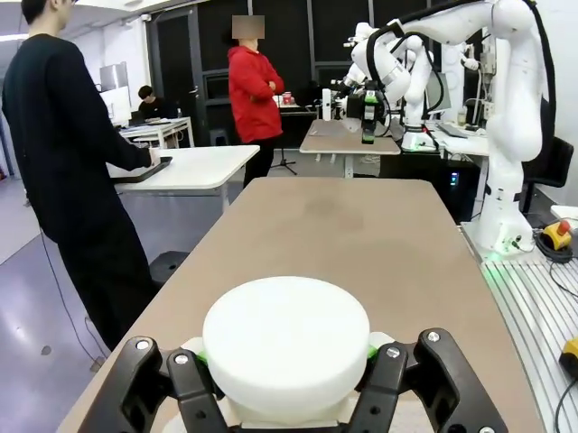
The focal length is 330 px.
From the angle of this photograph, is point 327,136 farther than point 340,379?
Yes

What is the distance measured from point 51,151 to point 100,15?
4.517 metres

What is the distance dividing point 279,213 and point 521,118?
676mm

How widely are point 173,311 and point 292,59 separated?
172.97 inches

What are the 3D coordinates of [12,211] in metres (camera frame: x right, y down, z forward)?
(-3.870, -0.145, 3.428)

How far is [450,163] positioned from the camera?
2546 millimetres

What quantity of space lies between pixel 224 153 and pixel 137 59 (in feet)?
14.943

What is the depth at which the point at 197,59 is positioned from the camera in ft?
15.071

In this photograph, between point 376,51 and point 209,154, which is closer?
point 376,51

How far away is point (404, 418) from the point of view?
1.013ft

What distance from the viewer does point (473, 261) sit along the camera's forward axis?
584 mm

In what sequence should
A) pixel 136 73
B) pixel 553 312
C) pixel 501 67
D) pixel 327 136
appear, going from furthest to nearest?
pixel 136 73 → pixel 501 67 → pixel 327 136 → pixel 553 312

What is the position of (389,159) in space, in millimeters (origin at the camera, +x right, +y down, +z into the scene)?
(686, -422, 2105)

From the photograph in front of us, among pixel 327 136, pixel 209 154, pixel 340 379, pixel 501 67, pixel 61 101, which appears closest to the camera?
pixel 340 379

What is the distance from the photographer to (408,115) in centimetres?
186.1

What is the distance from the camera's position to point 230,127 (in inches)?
199.37

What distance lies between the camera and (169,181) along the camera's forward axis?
1.171 metres

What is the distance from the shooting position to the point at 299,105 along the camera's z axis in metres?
4.274

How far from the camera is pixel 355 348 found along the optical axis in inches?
3.58

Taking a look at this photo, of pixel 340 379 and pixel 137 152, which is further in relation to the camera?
pixel 137 152

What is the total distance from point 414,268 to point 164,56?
5.481 metres

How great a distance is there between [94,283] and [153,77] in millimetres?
4871

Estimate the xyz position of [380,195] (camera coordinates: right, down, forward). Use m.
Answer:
(0.267, -0.076, 0.913)
